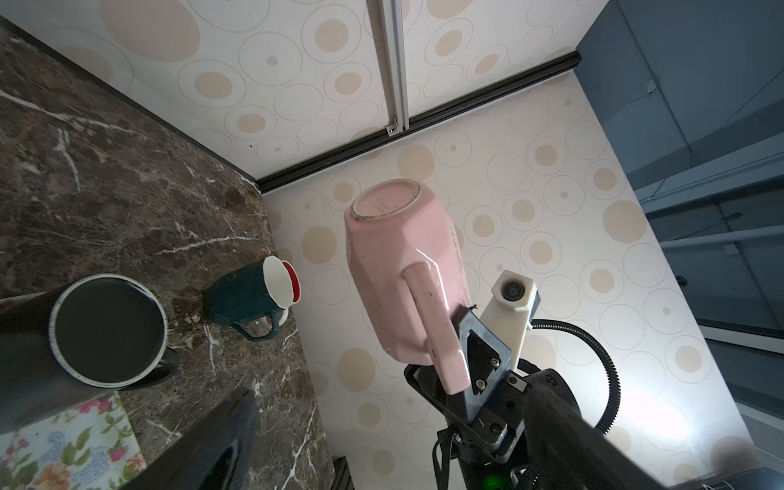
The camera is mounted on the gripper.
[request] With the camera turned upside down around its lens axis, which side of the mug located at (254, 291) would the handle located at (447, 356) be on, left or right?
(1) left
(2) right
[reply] (1) left
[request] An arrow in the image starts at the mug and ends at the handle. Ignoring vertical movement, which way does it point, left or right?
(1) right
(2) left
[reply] (1) right
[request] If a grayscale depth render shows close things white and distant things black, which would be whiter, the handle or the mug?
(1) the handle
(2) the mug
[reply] (1) the handle
